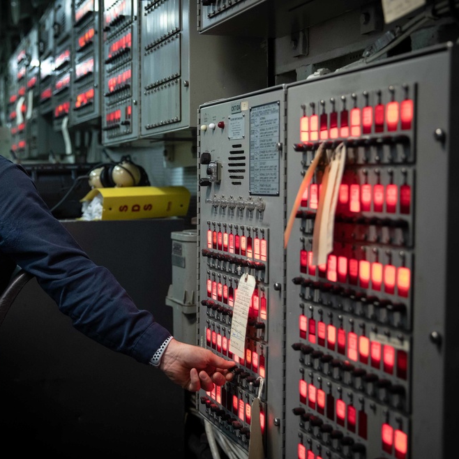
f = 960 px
From the lens, the yellow box is about 2.50 m away.
A string stretched from the yellow box near (141, 202) to the handwritten tag near (241, 314) would measure 0.85 m.
Measured from the camera, the handwritten tag near (241, 314) is 1.69 m away.
The point at (68, 271) has a depth from the camera of 1.61 m.
Given the point at (399, 2) and the point at (255, 71), the farther one from the lens is the point at (255, 71).
